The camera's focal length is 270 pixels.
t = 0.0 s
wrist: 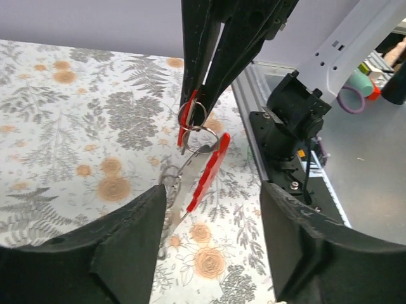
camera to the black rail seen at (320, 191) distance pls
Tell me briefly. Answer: About 46.3 cm from the camera.
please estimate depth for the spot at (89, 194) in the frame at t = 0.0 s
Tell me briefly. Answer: Maybe 39.1 cm.
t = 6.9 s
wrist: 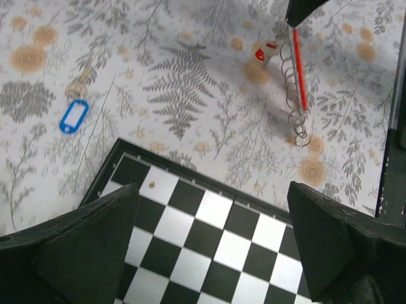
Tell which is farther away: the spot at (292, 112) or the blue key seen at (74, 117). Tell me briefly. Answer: Probably the spot at (292, 112).
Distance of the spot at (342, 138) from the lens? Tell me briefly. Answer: 40.7 cm or so.
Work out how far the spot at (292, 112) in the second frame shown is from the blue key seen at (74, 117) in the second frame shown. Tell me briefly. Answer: approx 30.2 cm
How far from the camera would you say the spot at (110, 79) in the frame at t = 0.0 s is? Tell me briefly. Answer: 56.5 cm, roughly.
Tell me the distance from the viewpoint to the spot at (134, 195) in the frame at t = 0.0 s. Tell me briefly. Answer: I'd say 40.1 cm.
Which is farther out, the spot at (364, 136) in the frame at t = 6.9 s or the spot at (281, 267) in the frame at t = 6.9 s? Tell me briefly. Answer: I think the spot at (364, 136) in the frame at t = 6.9 s.
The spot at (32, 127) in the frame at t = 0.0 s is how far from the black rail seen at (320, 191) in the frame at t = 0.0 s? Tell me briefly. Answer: roughly 49.2 cm
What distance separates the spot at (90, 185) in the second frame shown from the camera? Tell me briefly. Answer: Depth: 30.9 cm.
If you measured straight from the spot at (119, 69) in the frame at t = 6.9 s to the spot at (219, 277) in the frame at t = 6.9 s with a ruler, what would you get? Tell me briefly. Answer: Roughly 29.8 cm.
